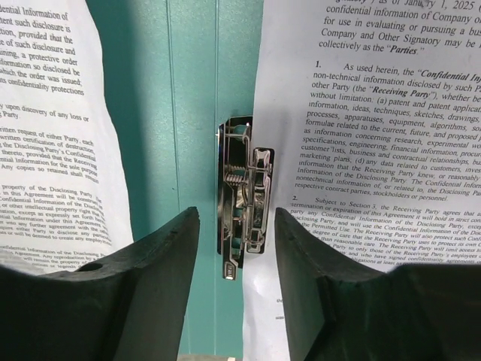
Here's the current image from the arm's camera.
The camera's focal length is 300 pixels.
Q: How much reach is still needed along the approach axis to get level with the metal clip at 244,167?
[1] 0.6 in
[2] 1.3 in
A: [1] 0.6 in
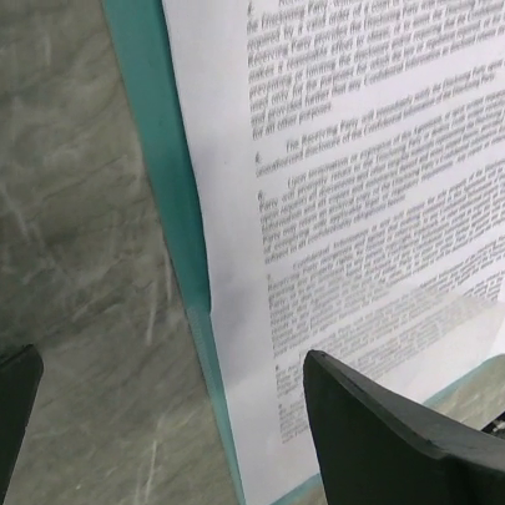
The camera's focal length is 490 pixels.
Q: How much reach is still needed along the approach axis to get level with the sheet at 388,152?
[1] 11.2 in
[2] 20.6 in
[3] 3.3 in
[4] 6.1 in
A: [3] 3.3 in
